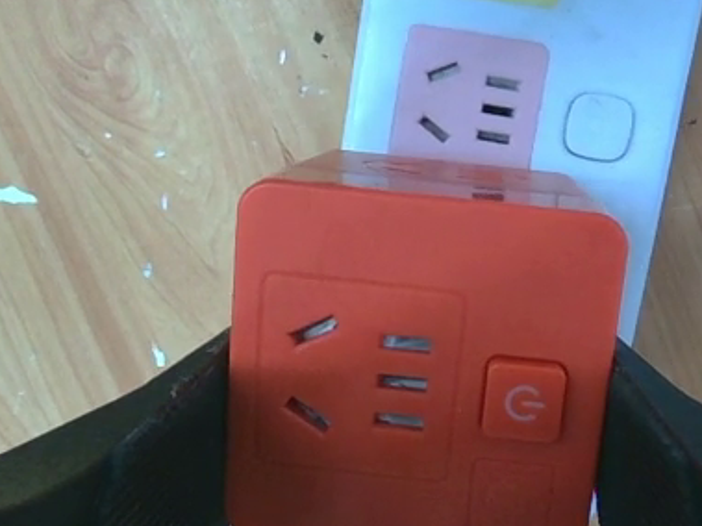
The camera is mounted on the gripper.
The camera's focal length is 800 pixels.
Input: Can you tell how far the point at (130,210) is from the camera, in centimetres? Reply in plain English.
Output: 24.1 cm.
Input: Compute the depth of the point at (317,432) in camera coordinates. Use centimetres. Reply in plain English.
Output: Somewhere near 12.6 cm.
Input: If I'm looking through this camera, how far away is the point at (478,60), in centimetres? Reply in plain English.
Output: Close to 18.3 cm.
